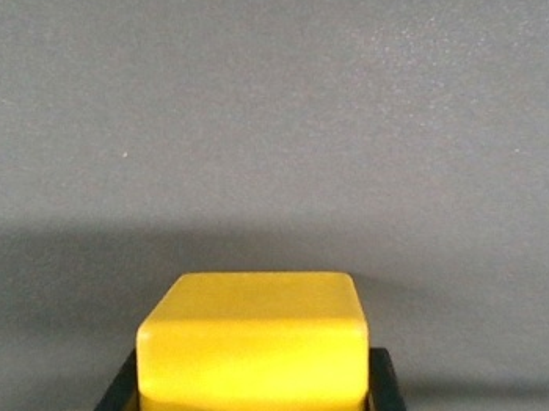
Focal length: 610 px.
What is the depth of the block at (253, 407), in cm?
13.2
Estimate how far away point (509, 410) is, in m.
0.175
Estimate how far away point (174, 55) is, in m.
0.172
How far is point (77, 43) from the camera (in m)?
0.172
